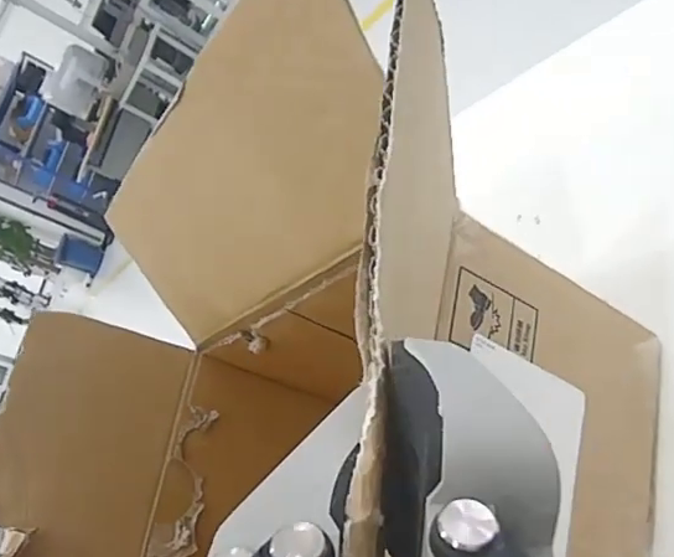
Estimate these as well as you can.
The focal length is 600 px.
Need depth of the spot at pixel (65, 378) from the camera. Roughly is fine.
40 centimeters.
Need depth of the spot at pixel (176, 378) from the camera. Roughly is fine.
43 centimeters.
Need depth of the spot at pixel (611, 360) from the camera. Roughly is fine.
26 centimeters.
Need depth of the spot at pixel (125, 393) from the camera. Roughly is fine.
41 centimeters.
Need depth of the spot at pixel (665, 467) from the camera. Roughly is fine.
28 centimeters.
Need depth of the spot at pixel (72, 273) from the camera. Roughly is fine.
670 centimeters.
